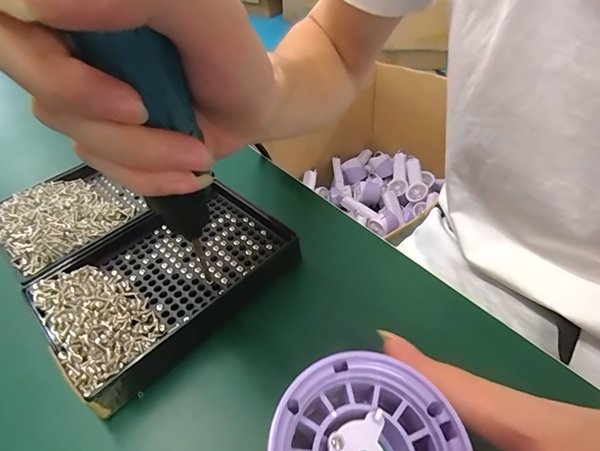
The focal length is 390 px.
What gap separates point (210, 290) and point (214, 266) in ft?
0.056

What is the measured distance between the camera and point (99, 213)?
259mm

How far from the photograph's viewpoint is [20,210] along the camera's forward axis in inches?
9.92

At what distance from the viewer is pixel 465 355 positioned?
0.761ft

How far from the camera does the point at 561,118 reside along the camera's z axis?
21.4 centimetres

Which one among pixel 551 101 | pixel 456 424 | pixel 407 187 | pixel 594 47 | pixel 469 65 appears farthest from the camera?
pixel 407 187

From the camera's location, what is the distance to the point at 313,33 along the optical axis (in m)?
0.338

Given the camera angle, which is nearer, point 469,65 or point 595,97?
point 595,97

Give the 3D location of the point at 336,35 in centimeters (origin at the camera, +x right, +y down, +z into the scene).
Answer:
(3.1, -16.3, 33.1)

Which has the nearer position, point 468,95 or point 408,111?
point 468,95

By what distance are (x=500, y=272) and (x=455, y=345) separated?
0.072 meters

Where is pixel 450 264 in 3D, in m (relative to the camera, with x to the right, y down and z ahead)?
(0.131, 0.034, 0.335)

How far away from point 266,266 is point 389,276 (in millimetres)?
100

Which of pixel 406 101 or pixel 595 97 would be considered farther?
pixel 406 101

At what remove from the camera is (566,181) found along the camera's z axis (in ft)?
0.746

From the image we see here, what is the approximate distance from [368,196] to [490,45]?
93.3 centimetres

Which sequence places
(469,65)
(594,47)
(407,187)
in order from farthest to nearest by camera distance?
(407,187), (469,65), (594,47)

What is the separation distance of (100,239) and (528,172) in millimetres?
270

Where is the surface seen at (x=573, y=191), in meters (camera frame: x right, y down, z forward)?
(0.161, -0.020, 0.227)

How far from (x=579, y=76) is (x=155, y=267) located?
25.6cm

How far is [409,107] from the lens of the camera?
48.24 inches

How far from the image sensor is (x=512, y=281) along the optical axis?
0.267m

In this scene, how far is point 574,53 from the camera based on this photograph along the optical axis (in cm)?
19.8
